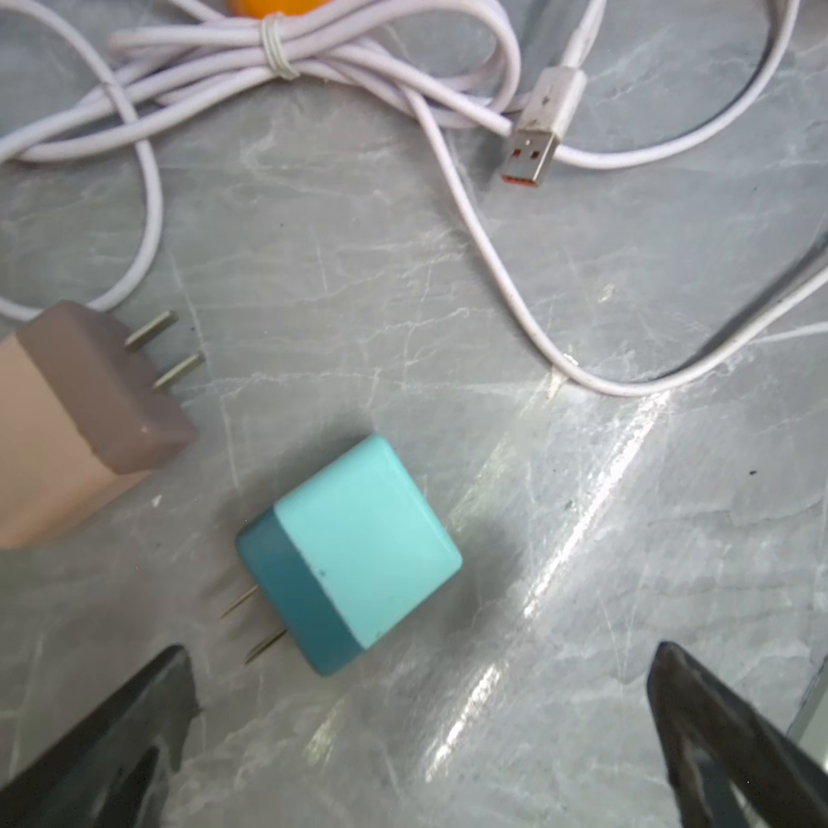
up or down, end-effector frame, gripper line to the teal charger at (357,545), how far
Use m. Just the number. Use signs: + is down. -0.006
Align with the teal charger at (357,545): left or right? left
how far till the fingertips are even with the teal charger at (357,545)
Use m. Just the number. 0.027
